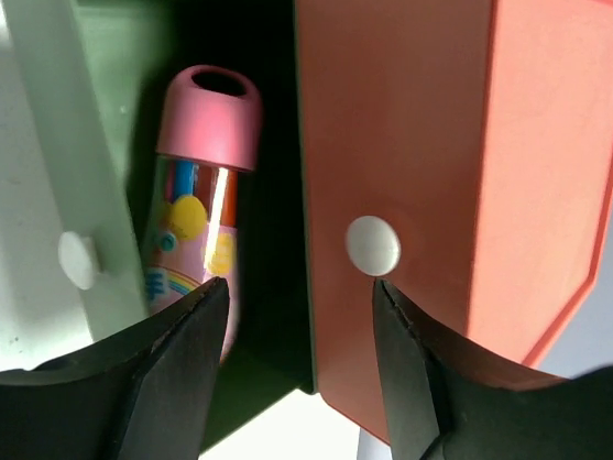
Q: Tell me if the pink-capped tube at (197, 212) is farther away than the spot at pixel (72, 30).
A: Yes.
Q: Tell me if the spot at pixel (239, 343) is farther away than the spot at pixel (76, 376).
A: Yes.
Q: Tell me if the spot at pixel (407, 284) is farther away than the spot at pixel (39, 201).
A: No.
